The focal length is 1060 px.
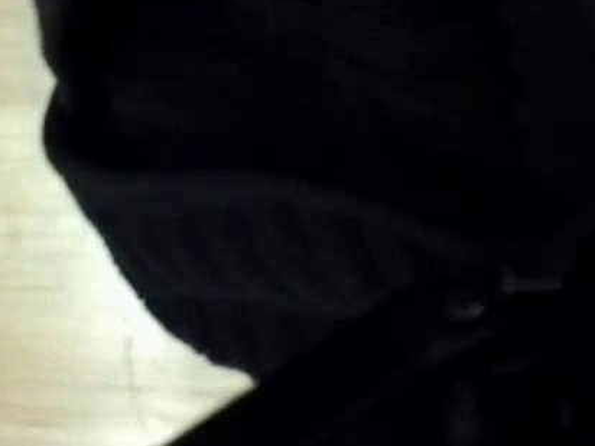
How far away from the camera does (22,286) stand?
211 mm

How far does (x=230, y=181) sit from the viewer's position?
157mm

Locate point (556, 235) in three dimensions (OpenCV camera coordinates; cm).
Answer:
(3.6, 0.2, 14.3)

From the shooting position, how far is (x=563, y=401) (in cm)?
11.8

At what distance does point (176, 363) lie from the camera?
0.208 meters

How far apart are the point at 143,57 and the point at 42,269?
61 mm

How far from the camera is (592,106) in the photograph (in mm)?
143

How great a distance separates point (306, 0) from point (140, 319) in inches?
3.04

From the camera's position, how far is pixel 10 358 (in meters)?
0.212

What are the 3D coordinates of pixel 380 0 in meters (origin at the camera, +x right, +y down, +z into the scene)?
(0.012, -0.033, 0.156)

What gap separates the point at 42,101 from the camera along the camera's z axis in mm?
208

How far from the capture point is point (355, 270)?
156 millimetres

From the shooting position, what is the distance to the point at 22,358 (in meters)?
0.212

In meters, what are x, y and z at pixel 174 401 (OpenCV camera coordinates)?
(-0.022, 0.033, 0.208)
